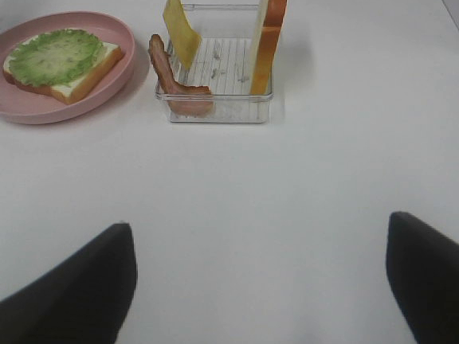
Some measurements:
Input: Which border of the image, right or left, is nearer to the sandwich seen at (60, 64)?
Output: left
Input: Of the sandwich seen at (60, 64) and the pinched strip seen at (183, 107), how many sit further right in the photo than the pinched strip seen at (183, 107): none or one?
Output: none
